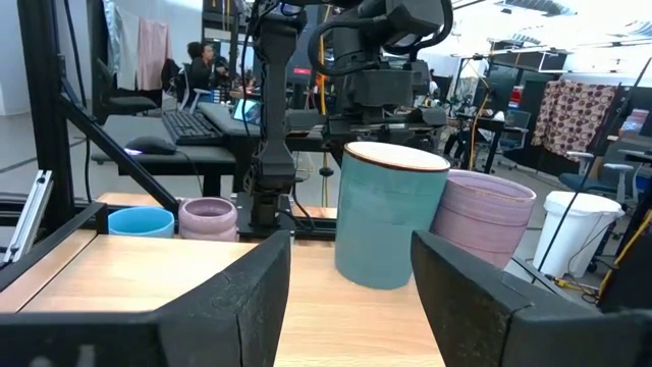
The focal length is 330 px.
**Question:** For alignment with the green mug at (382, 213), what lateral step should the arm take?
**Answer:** right: 4.0 cm

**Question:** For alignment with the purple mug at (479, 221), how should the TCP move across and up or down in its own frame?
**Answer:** right: 12.5 cm / down: 7.4 cm

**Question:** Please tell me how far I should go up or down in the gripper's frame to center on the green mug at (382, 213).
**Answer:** down: 6.5 cm

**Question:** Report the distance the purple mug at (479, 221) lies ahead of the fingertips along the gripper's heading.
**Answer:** 15.9 cm

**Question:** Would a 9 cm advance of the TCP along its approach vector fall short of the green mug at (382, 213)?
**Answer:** yes

